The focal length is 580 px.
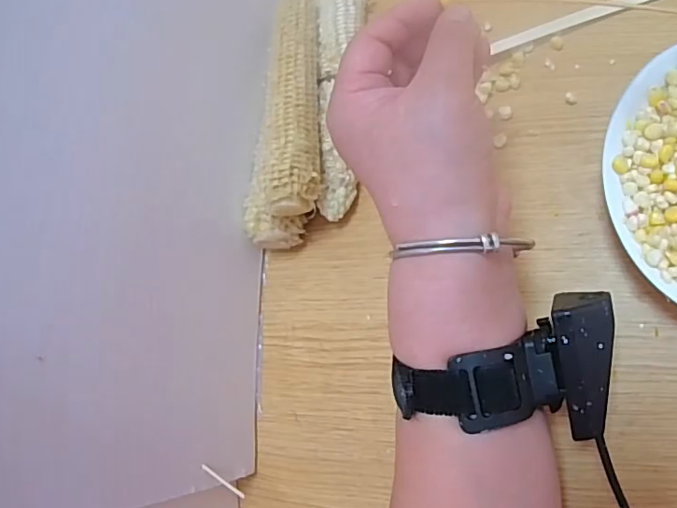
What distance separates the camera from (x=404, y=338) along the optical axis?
0.254 meters

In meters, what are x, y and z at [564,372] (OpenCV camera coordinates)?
(0.104, 0.055, 0.248)

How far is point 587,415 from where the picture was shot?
250 millimetres

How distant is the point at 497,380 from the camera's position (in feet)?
0.780

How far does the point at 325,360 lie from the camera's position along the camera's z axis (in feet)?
1.294

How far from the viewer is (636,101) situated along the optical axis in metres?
0.292

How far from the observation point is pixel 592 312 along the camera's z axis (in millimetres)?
243

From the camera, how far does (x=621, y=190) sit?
0.941ft

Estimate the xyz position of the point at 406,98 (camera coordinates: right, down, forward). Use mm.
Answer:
(26, -65, 234)

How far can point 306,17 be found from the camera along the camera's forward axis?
0.394 metres

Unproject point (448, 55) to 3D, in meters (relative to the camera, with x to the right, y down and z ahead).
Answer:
(0.043, -0.086, 0.234)

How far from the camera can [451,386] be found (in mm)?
242
